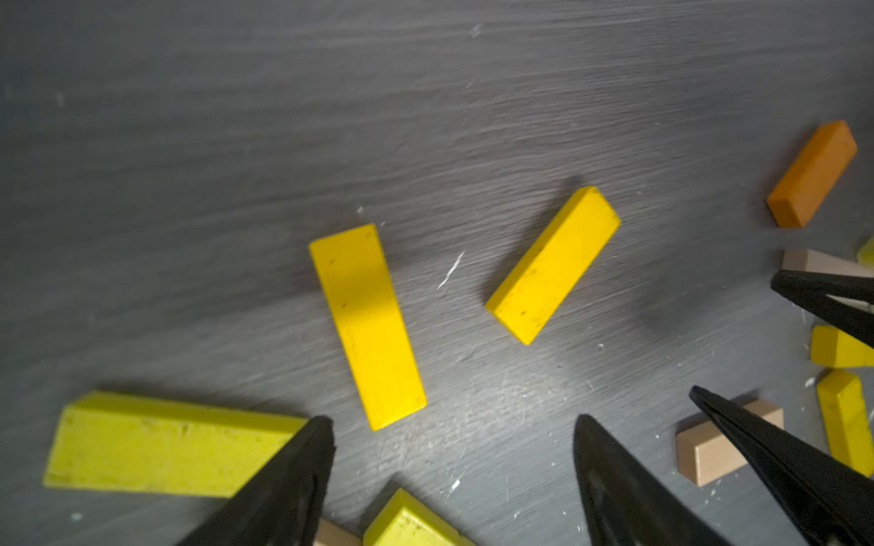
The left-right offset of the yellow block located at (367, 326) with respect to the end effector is 3.7 centimetres to the left.
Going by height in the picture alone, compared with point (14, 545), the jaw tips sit higher.
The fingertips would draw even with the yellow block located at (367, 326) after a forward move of 5.4 centimetres.
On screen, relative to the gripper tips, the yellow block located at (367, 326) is higher.
